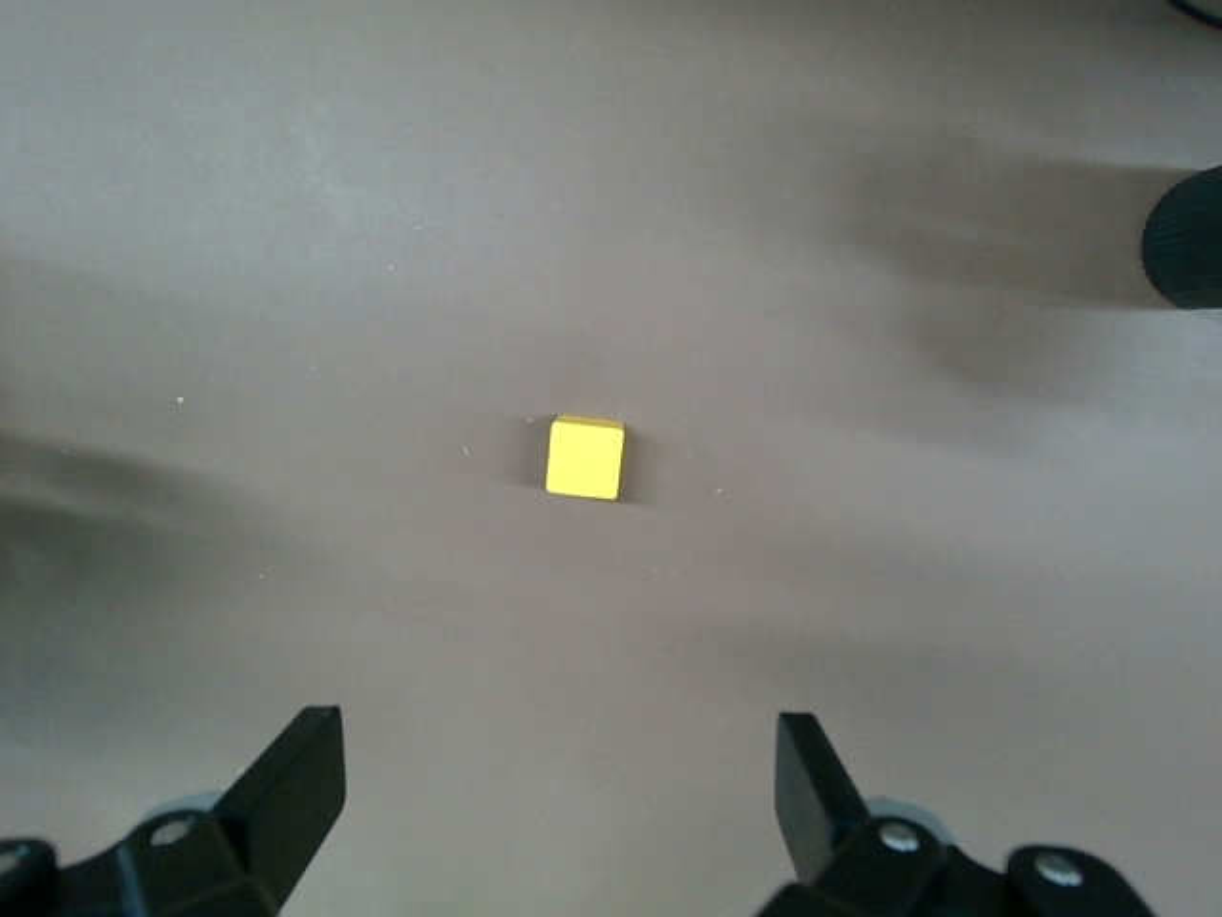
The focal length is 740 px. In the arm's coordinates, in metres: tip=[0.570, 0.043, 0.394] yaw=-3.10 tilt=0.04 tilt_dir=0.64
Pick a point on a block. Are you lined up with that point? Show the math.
Block: pixel (583, 457)
Where the gripper would land: (610, 479)
Error right in the picture ≈ -0.018 m
Error up in the picture ≈ 0.016 m
Picture right, in the arm's axes = (cos(yaw), sin(yaw)) = (cos(-3.10), sin(-3.10)) = (-0.999, -0.042)
Picture up, in the arm's axes = (-sin(yaw), cos(yaw)) = (0.042, -0.999)
Move = error right × picture right + error up × picture up = -0.018 × (-0.999, -0.042) + 0.016 × (0.042, -0.999) = (0.019, -0.015) m
New position = tip + move = (0.570, 0.043) + (0.019, -0.015) = (0.589, 0.028) m
Distance to move = √(0.019² + (-0.015)²) = 0.024 m
Lined up (within 0.02 m)? 0.024 ≥ 0.02, so no
